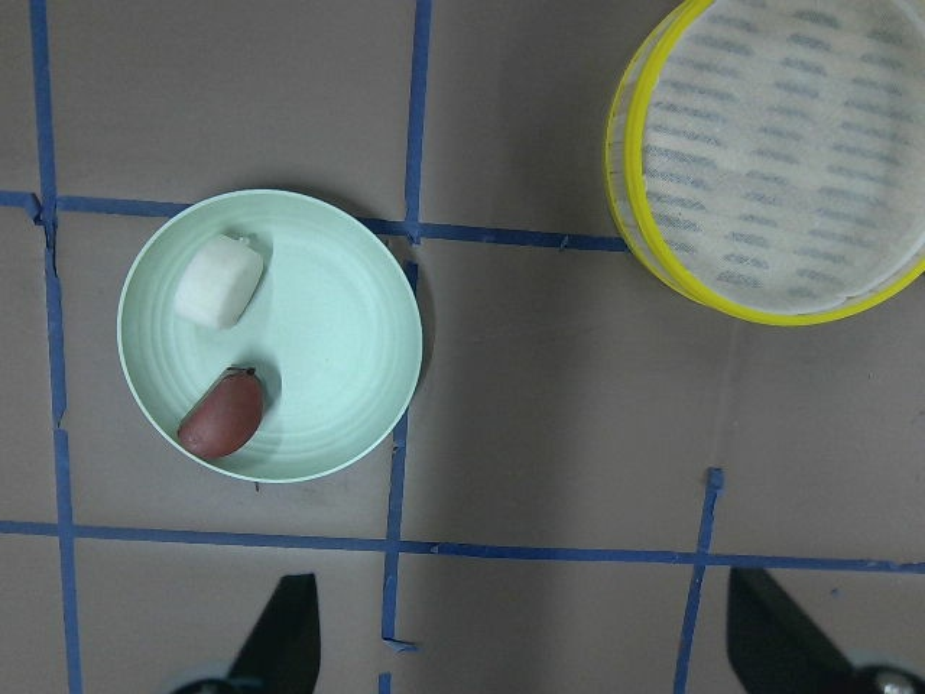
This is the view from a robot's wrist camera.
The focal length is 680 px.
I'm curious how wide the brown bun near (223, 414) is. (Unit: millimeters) 39 millimeters
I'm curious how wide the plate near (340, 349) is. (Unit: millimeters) 198 millimeters
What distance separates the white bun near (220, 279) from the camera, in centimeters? 43.4 centimeters
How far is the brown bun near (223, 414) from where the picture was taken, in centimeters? 43.9 centimeters
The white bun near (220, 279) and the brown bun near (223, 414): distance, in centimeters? 8.7 centimeters
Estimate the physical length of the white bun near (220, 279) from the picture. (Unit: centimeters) 6.5 centimeters
